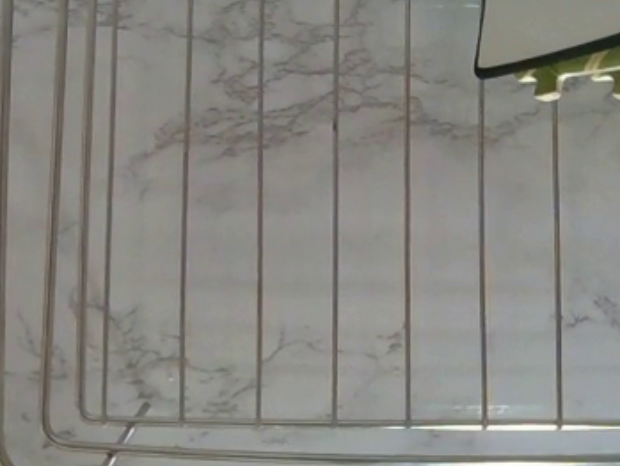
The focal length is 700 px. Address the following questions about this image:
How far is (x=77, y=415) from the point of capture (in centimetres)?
30.0

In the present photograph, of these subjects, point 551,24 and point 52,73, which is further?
point 52,73

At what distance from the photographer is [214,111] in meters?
0.309

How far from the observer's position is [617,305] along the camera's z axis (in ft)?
1.002

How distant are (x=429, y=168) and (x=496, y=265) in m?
0.052

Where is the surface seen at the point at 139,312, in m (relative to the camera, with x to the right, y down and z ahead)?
(-0.074, 0.034, 0.303)

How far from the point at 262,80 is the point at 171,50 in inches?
1.69

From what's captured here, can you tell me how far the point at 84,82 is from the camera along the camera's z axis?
1.015 feet

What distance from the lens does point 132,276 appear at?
30.4cm

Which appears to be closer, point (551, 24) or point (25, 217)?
point (551, 24)

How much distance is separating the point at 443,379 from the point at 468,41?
150mm

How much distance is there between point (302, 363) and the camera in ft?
0.992

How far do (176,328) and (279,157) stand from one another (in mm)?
87

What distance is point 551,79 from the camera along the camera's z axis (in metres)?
0.262

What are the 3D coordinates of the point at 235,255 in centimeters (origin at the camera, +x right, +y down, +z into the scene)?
(-3.3, 1.0, 30.5)

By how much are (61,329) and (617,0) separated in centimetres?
25.2

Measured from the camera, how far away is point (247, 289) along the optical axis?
0.304 meters

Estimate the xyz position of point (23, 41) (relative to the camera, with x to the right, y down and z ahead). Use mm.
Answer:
(-128, -86, 310)

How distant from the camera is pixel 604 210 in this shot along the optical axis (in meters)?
0.308

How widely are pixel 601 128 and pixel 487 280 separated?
85 millimetres
